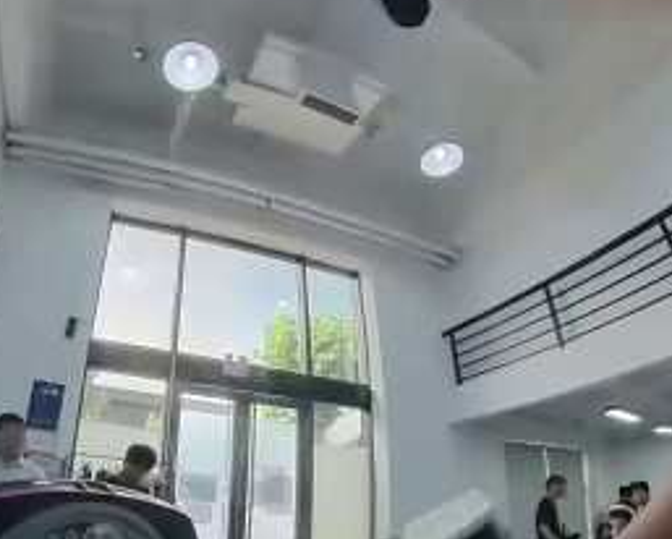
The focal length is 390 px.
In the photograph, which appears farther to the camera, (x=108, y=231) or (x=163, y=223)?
(x=163, y=223)

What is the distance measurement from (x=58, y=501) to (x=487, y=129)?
6.541m

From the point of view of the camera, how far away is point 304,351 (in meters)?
5.060

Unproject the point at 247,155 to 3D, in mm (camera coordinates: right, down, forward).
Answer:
(-1092, -1536, 5357)

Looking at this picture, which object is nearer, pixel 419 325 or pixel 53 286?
pixel 53 286

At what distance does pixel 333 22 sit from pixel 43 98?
3.377 m

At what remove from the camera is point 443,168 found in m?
5.417

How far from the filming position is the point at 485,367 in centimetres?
573.4

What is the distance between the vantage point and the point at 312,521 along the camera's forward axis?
156.40 inches

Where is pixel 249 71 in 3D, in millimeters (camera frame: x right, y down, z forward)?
(-779, -2154, 4275)

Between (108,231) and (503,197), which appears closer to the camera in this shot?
(108,231)

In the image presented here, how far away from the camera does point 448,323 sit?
6498 mm

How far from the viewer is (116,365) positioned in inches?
138.03

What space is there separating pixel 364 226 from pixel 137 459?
450.0 cm

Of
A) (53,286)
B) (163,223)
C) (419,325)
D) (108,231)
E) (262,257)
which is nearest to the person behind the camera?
(53,286)

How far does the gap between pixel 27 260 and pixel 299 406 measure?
3528mm

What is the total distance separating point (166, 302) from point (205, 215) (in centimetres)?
126.4

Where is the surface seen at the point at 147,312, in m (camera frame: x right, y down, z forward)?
(-2.014, 0.419, 4.027)

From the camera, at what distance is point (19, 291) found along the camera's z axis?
3.038 meters

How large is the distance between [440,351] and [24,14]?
21.273 feet

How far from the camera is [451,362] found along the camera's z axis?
6.165m

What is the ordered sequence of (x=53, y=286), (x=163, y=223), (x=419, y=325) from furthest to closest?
(x=419, y=325) → (x=163, y=223) → (x=53, y=286)

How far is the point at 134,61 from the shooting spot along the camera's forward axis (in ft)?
13.626
